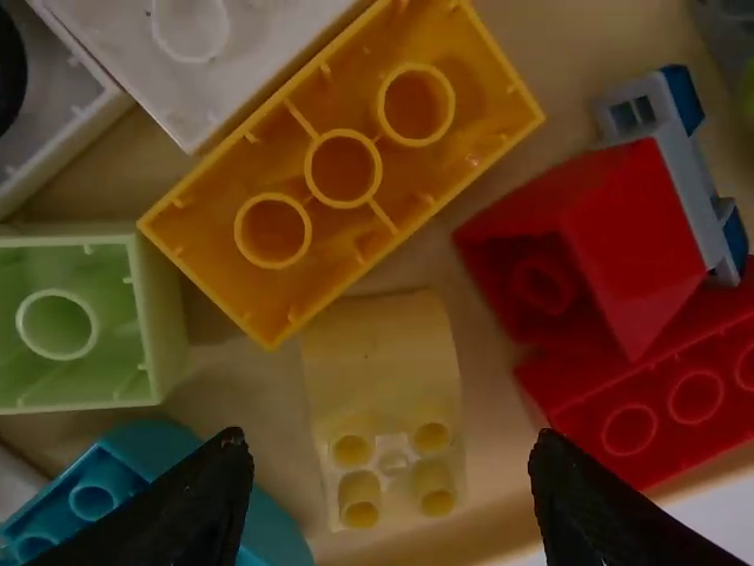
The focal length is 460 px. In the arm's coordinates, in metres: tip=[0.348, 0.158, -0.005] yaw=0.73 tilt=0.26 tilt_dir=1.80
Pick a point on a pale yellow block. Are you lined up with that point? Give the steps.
Pale yellow block: at (383, 402)
Where the gripper would land: (387, 447)
Error right in the image ≈ -0.001 m
Error up in the image ≈ 0.010 m
Image right, in the arm's axes = (cos(yaw), sin(yaw)) = (cos(0.73), sin(0.73)) = (0.745, 0.667)
Image up, in the arm's axes = (-sin(yaw), cos(yaw)) = (-0.667, 0.745)
Move = error right · image right + error up · image up = -0.001 · (0.745, 0.667) + 0.010 · (-0.667, 0.745) = (-0.007, 0.007) m
Target = tip + move = (0.348, 0.158) + (-0.007, 0.007) = (0.341, 0.165) m
Distance to move = √((-0.007)² + 0.007²) = 0.010 m
Lined up (within 0.02 m)? 0.010 < 0.02, so yes
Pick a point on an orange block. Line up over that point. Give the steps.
Orange block: at (343, 169)
Where the gripper would land: (387, 447)
Error right in the image ≈ -0.008 m
Error up in the image ≈ 0.057 m
Image right, in the arm's axes = (cos(yaw), sin(yaw)) = (cos(0.73), sin(0.73)) = (0.745, 0.667)
Image up, in the arm's axes = (-sin(yaw), cos(yaw)) = (-0.667, 0.745)
Move = error right · image right + error up · image up = -0.008 · (0.745, 0.667) + 0.057 · (-0.667, 0.745) = (-0.044, 0.037) m
Target = tip + move = (0.348, 0.158) + (-0.044, 0.037) = (0.304, 0.195) m
Distance to move = √((-0.044)² + 0.037²) = 0.057 m
Lined up already (within 0.02 m)? 0.057 ≥ 0.02, so no
